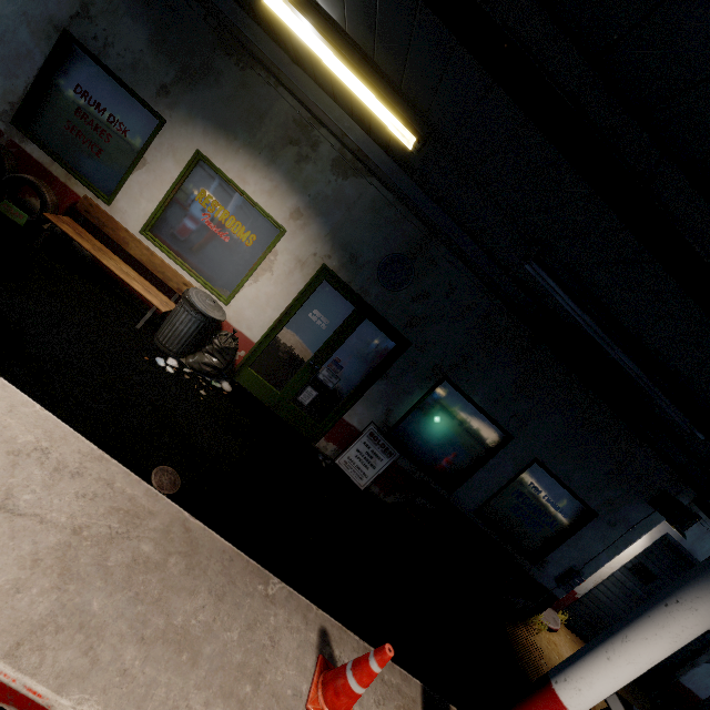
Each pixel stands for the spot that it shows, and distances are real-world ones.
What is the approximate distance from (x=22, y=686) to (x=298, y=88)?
624cm

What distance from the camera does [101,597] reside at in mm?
2334

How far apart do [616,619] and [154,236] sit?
42.1 ft

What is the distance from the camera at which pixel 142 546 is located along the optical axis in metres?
2.76

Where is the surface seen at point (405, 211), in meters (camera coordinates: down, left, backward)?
(-2.20, -0.77, -5.44)

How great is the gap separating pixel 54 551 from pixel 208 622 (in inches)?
46.4

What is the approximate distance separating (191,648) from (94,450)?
5.79 feet

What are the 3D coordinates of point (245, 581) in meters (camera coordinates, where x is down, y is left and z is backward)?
(2.02, 0.97, -3.16)

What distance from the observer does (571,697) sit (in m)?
2.60

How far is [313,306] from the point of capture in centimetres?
592

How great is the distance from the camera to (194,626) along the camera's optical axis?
2.59 meters

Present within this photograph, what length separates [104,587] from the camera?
2387mm

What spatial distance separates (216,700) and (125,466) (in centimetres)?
208

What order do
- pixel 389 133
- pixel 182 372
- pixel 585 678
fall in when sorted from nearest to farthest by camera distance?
pixel 585 678 → pixel 389 133 → pixel 182 372

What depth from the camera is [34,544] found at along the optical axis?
7.54ft

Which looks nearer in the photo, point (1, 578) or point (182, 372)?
point (1, 578)

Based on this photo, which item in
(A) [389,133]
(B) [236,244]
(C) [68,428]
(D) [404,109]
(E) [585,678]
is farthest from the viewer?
(B) [236,244]

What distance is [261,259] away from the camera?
5.63 meters

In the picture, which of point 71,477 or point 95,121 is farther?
point 95,121

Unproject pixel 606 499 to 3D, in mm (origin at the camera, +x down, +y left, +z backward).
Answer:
(2665, -4626, -6535)

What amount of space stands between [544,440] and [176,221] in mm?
7187

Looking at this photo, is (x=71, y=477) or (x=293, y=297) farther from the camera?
(x=293, y=297)

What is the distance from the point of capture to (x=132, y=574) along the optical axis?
2566 mm
